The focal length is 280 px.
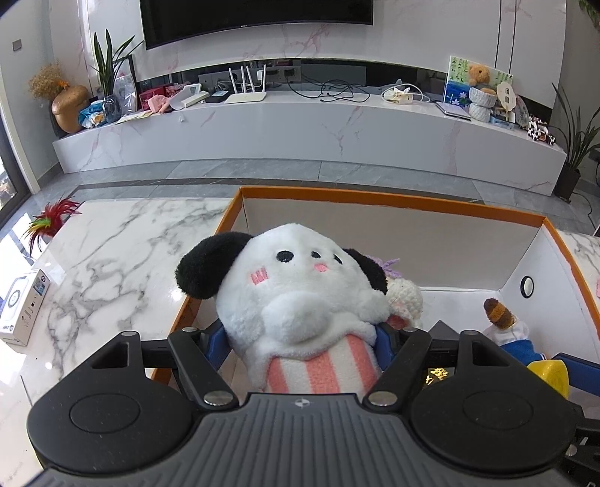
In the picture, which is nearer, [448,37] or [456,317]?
[456,317]

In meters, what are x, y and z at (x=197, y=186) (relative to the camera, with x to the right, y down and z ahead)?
(-0.485, -0.301, 1.226)

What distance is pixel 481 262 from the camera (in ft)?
0.793

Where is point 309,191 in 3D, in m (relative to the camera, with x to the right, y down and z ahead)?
(0.007, -0.047, 0.218)

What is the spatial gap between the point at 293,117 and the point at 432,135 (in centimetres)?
65.6

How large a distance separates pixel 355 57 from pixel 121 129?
1.363m

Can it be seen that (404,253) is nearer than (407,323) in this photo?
No

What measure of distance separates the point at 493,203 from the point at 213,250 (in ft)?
4.529

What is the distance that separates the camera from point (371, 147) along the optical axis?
123.5 cm

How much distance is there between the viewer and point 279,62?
47.62 inches

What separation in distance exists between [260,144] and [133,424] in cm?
139.0

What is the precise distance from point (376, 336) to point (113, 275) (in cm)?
34.5

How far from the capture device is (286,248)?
11.8 cm

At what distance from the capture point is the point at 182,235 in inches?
14.27

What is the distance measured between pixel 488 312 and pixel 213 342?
0.202 m

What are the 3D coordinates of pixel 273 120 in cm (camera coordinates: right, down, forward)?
(-12.7, -61.1, 120.5)

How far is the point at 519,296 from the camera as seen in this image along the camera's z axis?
0.758ft

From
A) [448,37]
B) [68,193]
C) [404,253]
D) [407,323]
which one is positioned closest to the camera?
[407,323]

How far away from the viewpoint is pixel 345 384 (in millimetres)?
92

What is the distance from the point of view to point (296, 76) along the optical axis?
1243 millimetres

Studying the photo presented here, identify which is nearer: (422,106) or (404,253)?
(404,253)

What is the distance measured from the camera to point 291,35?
109.3 cm

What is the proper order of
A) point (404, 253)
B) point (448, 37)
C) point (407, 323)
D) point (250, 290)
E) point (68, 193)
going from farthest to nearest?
point (68, 193), point (448, 37), point (404, 253), point (407, 323), point (250, 290)
